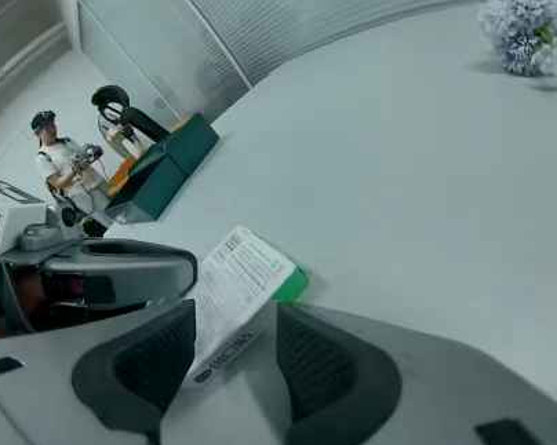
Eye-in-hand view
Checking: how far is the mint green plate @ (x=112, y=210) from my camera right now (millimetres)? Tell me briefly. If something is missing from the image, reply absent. absent
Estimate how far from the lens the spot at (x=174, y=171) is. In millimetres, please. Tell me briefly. Along the camera's viewing axis, the spot at (x=174, y=171) is 375 millimetres out.
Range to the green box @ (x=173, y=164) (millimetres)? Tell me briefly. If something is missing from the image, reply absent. Looking through the camera, the green box @ (x=173, y=164) is about 371 millimetres away.
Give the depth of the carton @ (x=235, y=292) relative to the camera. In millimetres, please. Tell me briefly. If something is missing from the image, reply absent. In camera coordinates, the carton @ (x=235, y=292) has a depth of 131 millimetres.
